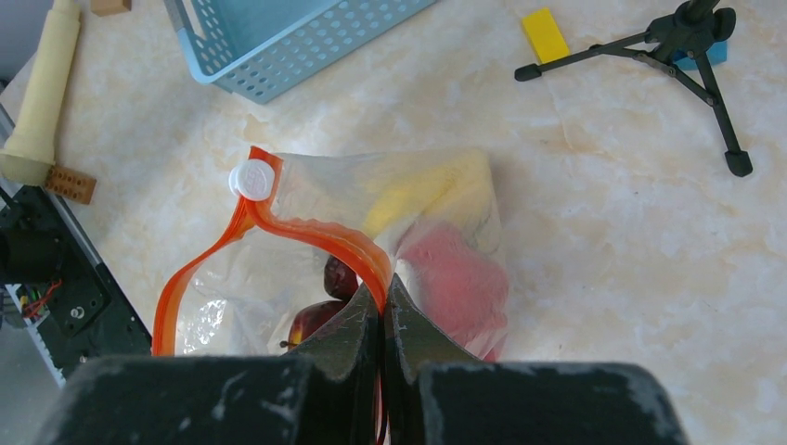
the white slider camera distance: 14.1 centimeters
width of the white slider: 1.5 centimeters
